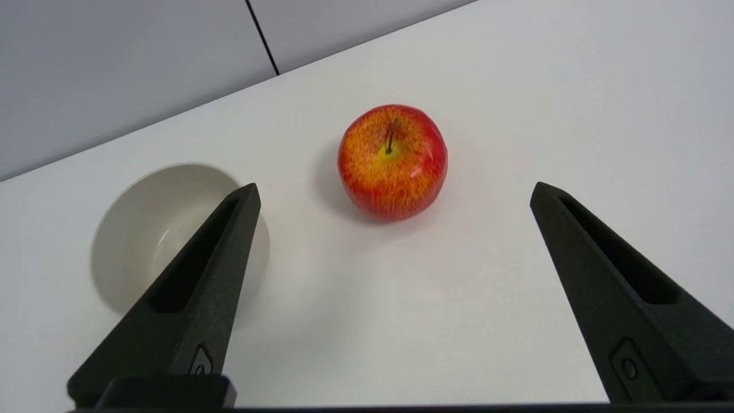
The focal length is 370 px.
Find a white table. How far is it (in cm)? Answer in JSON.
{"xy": [515, 115], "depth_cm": 32.7}
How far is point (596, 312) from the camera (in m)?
0.089
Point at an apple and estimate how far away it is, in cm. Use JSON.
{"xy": [392, 162], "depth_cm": 24.2}
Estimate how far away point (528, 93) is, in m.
0.335
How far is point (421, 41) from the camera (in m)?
0.372
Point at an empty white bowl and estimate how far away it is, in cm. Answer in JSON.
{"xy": [143, 229], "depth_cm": 27.9}
